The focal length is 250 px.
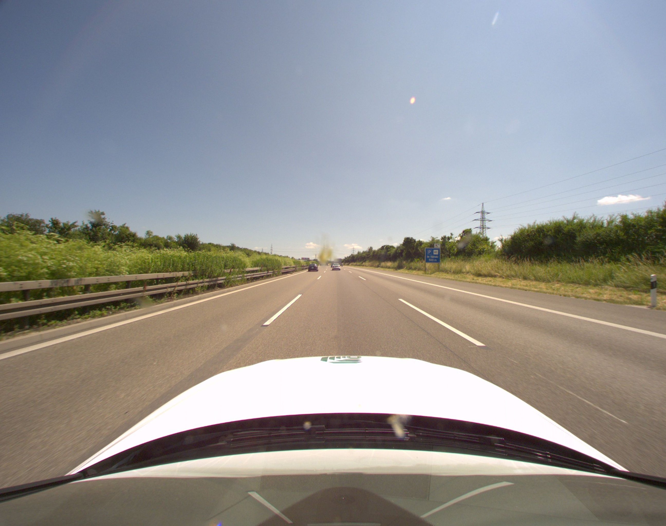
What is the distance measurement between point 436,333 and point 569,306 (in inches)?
262

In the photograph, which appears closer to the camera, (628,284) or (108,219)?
(628,284)

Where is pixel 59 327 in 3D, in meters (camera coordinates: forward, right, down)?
(5.69, -6.36, 1.50)

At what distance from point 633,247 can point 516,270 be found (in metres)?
6.41

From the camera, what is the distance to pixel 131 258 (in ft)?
28.6

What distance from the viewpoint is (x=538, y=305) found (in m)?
8.64

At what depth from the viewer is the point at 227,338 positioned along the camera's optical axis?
514cm

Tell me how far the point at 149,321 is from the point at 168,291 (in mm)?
2958

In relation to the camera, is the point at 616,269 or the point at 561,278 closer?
the point at 616,269

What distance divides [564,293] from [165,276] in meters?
17.5

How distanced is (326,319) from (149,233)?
48.0 m

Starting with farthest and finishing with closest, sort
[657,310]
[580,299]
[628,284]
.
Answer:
[628,284] → [580,299] → [657,310]

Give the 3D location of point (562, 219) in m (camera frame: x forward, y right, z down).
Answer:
(18.85, 16.97, -3.12)

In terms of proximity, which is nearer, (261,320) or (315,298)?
(261,320)

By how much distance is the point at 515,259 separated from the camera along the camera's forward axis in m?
22.2

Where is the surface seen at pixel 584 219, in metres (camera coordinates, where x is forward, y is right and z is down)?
(17.50, 17.31, -2.88)

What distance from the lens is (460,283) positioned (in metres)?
18.2

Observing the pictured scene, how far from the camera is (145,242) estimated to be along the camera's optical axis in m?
43.1

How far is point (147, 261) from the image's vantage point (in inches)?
355

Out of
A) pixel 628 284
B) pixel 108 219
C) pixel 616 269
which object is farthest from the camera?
pixel 108 219

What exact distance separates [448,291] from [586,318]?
22.1 feet

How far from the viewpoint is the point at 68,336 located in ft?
17.8

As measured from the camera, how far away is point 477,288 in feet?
47.7
